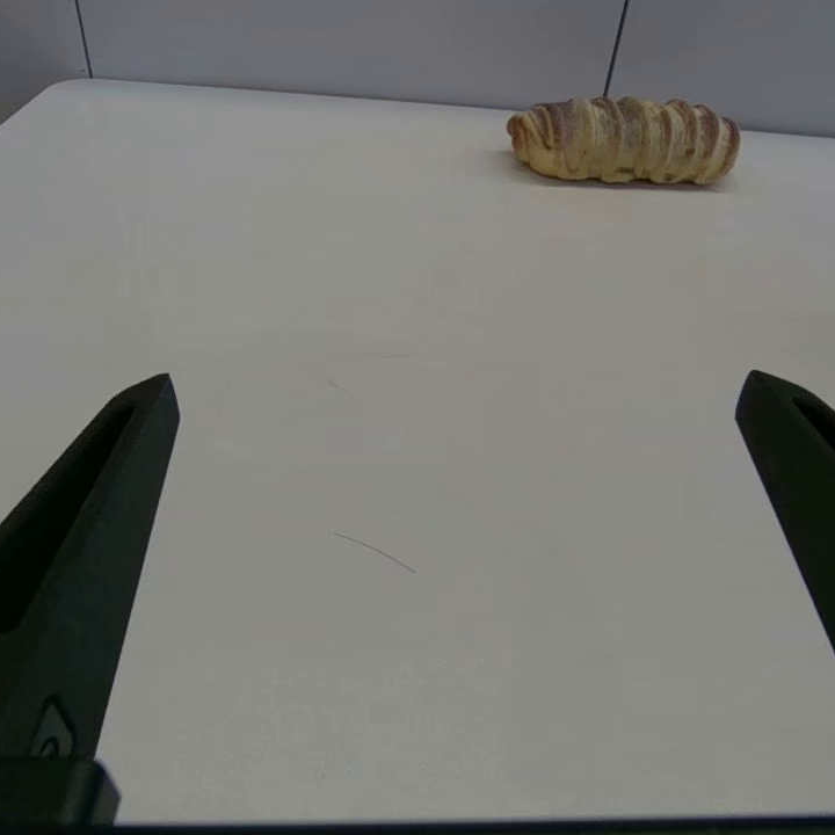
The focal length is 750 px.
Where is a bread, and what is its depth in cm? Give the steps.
Pixel: (624, 140)
Opposite edges: (510, 137), (740, 143)
Apparent size = √((740 - 510)² + (143 - 137)²) = 230 px
Actual size ≈ 14.9 cm
Depth = focal length × actual size / apparent size = 750 × 14.9 / 230 = 48.6 cm
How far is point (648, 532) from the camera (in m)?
0.261
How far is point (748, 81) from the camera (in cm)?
57.8
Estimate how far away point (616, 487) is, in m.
0.276
